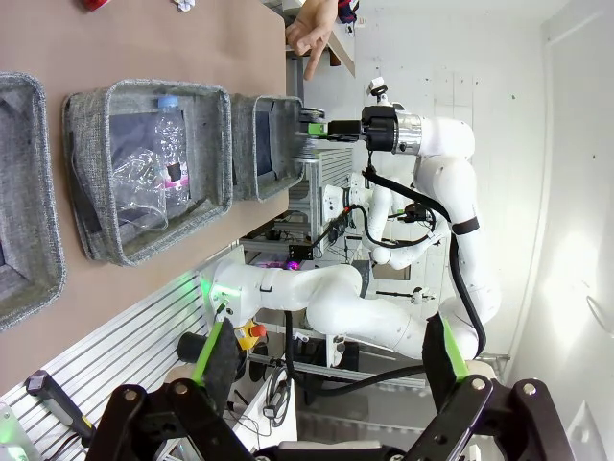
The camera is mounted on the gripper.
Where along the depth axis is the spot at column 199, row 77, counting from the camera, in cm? 58.5cm
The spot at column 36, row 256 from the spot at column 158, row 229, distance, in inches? 8.6in
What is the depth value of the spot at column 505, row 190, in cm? 316.8cm
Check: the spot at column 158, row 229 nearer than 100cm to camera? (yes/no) yes
